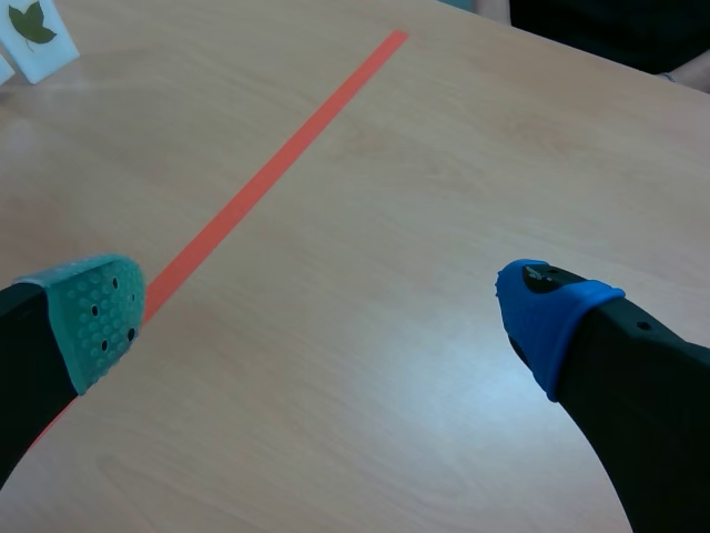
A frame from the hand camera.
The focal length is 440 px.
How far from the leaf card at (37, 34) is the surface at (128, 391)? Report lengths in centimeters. ~36.9 cm
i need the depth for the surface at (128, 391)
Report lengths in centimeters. 28.6 cm from the camera.
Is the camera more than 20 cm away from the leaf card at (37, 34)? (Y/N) Y
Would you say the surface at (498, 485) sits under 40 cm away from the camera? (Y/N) Y
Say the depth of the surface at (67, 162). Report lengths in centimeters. Somewhere near 38.4 cm.
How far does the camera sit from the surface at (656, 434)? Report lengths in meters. About 0.070 m from the camera.
